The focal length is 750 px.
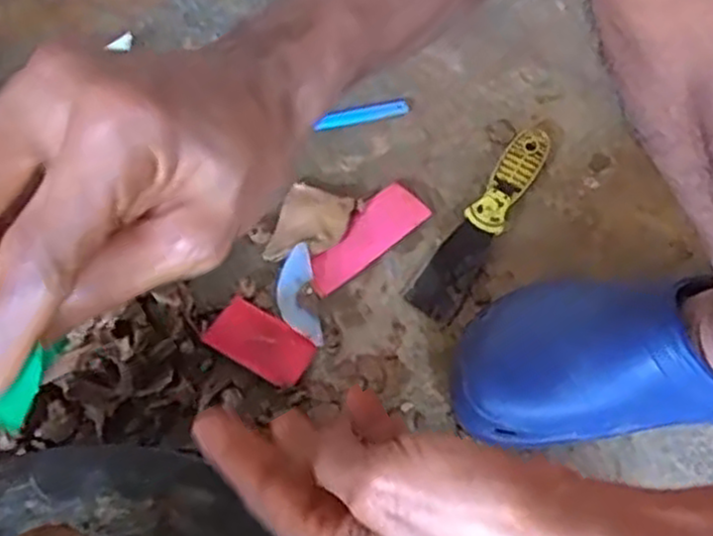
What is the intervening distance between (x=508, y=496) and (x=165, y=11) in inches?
22.75

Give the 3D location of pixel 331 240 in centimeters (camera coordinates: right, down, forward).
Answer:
(-1.9, -2.1, 55.7)

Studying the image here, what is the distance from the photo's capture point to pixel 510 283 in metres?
0.551

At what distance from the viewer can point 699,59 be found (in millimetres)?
208

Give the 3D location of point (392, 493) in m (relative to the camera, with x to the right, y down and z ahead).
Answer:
(0.013, 0.080, 0.266)

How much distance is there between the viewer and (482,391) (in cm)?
47.2

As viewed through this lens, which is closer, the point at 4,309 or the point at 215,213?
the point at 4,309

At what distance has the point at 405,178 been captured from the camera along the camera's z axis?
0.602 m

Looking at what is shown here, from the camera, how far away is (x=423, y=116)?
0.622m

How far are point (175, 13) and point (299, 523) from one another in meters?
0.537

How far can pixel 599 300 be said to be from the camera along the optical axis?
51.9 centimetres

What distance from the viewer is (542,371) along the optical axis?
18.93 inches

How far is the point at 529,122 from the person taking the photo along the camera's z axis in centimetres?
63.8

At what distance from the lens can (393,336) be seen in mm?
531

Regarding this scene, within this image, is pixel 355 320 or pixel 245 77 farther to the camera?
pixel 355 320

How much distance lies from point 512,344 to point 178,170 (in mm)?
324

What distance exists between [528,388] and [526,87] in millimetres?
302

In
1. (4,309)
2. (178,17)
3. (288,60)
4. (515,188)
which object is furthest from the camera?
(178,17)

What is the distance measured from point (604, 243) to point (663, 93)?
0.354 metres

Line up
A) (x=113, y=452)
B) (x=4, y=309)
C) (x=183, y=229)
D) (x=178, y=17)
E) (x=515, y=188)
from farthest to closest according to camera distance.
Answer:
(x=178, y=17) > (x=515, y=188) > (x=113, y=452) > (x=183, y=229) > (x=4, y=309)

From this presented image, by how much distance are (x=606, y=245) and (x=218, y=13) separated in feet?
1.341

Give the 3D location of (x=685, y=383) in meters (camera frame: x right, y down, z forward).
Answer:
(0.199, 0.070, 0.451)

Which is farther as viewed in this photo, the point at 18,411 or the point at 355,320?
the point at 355,320
